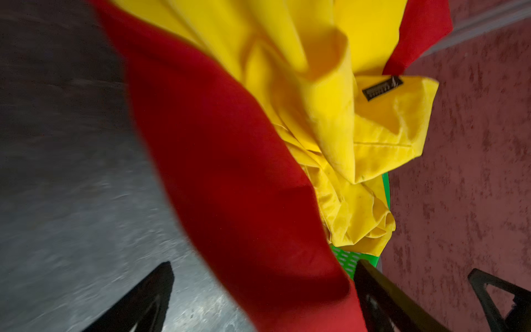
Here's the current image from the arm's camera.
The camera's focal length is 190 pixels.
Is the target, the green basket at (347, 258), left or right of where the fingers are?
right
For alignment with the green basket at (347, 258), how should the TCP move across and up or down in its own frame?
Right: 10.8 centimeters, down: 11.8 centimeters.
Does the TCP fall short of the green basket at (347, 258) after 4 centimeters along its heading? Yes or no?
Yes.
